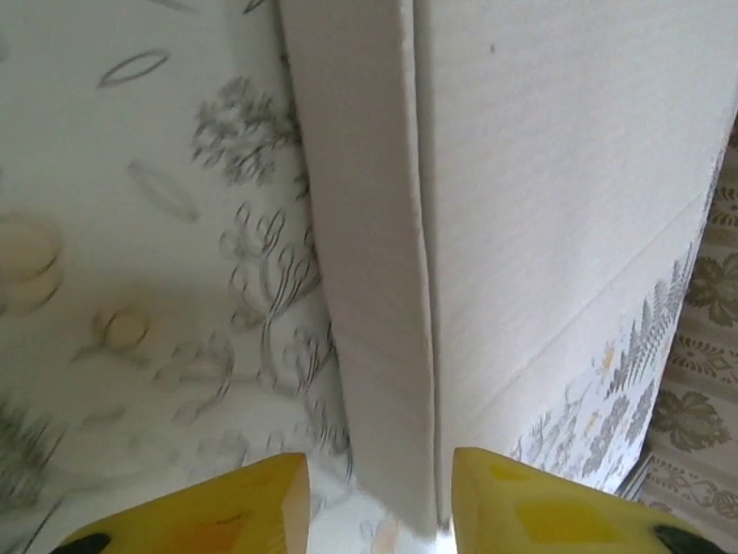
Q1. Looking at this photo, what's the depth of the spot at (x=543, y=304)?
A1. Roughly 127 mm

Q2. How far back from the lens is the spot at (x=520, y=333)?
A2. Roughly 121 mm

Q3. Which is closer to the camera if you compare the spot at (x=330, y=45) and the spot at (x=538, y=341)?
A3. The spot at (x=330, y=45)

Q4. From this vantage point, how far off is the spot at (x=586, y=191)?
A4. Roughly 127 mm

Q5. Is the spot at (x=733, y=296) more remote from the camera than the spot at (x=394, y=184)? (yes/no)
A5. Yes

